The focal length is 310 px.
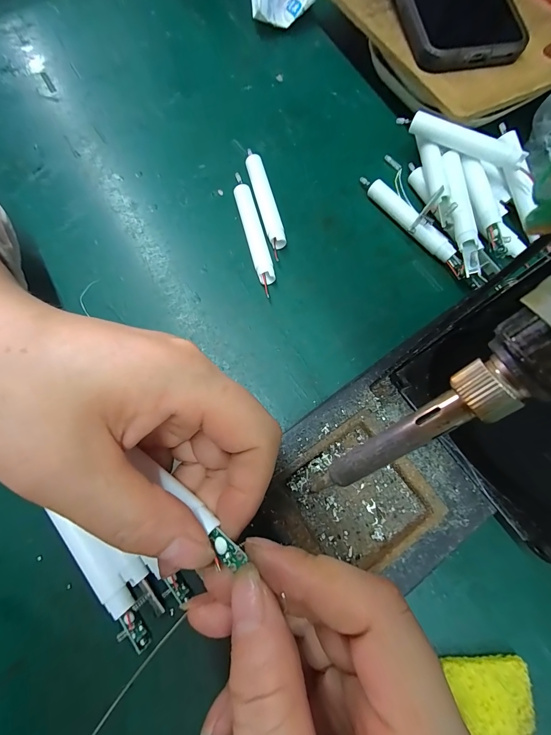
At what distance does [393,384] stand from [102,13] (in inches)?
17.55

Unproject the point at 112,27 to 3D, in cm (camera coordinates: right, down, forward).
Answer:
(-15.4, -32.3, 29.5)

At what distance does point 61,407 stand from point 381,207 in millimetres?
245

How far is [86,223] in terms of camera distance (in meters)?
0.23

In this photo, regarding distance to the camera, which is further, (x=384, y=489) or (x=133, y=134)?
(x=133, y=134)

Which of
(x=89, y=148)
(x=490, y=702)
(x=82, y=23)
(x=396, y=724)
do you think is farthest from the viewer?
(x=82, y=23)

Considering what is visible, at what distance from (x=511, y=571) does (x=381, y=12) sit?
16.03 inches

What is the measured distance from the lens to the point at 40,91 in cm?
27.7

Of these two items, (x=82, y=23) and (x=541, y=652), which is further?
(x=82, y=23)

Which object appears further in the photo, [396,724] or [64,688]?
[64,688]

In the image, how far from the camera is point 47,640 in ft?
0.53

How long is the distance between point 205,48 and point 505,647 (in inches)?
19.71

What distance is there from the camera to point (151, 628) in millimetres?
159

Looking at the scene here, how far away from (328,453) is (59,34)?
45.8 centimetres

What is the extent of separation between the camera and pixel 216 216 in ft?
0.78

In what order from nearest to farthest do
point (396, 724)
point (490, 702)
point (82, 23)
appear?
point (396, 724), point (490, 702), point (82, 23)

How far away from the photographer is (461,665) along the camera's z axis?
15.3cm

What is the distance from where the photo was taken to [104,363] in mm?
95

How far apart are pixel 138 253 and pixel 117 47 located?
222mm

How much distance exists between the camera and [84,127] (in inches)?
10.32

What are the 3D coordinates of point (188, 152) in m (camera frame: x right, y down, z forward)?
(-0.071, -0.176, 0.255)

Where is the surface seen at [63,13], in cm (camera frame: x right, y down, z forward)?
(-21.1, -35.3, 30.9)

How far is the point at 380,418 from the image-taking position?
181mm
